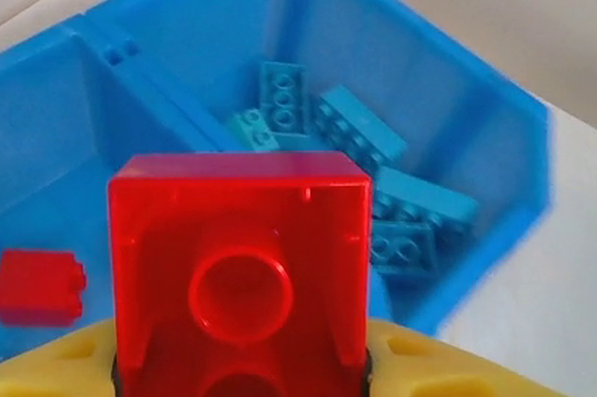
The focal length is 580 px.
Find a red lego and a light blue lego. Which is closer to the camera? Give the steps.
Red lego: pixel (240, 248), depth ≈ 6.7 cm
Light blue lego: pixel (345, 120), depth ≈ 38.7 cm
Comparison: 6.7 < 38.7
Closer to the camera: red lego
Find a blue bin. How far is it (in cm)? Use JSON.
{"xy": [0, 157], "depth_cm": 31.7}
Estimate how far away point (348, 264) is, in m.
0.07
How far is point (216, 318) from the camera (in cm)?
7.0
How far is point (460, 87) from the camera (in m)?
0.33
